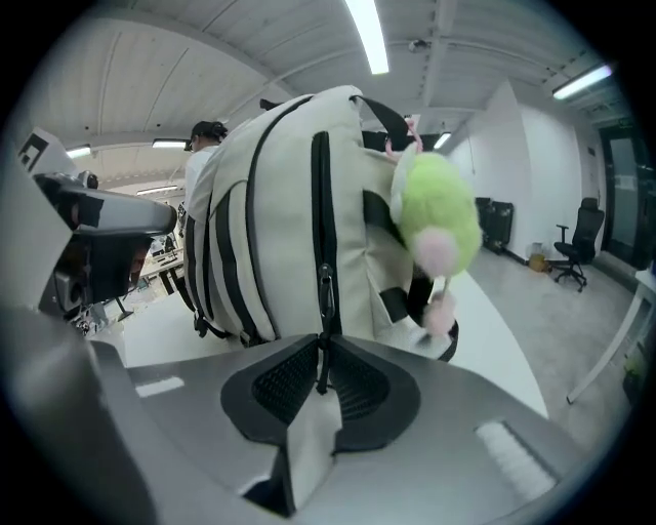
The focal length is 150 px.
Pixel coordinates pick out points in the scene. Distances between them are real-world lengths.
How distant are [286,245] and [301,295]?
0.041 m

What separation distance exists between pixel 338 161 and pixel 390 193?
0.151 feet

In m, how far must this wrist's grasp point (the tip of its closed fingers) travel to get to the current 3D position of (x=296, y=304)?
0.028

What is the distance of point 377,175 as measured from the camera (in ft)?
0.357

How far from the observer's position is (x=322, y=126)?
4.11 inches

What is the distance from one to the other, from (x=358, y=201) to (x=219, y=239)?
0.127 meters

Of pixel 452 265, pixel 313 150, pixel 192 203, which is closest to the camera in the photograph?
pixel 452 265

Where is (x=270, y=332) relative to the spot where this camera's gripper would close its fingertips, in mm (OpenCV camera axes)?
(-44, 12, 21)

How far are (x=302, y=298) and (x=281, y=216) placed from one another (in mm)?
66

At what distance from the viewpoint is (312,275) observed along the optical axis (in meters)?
0.114

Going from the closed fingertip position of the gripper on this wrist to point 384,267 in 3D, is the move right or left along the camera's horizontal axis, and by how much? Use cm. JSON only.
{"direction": "right", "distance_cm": 5.4}

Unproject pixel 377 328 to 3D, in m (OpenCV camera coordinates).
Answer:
(0.044, 0.058, 0.122)

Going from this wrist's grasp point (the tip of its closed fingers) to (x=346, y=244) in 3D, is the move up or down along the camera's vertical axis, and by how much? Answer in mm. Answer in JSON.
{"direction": "up", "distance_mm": 65}

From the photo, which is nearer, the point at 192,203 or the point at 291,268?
the point at 291,268

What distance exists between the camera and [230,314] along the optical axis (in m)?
0.143

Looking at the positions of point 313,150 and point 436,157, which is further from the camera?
point 313,150

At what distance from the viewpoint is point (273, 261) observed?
0.117m

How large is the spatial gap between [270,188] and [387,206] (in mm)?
94

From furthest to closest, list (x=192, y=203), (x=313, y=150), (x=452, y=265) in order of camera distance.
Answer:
(x=192, y=203)
(x=313, y=150)
(x=452, y=265)

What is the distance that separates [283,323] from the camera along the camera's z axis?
0.125 meters

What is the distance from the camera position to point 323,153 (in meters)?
0.102

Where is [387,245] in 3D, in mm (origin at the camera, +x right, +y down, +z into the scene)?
(48, -12, 115)

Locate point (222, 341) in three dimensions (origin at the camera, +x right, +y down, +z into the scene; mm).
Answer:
(-158, 125, 194)

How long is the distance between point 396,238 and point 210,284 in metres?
0.198

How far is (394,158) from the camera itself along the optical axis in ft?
0.365

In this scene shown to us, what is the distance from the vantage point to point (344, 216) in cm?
10.7
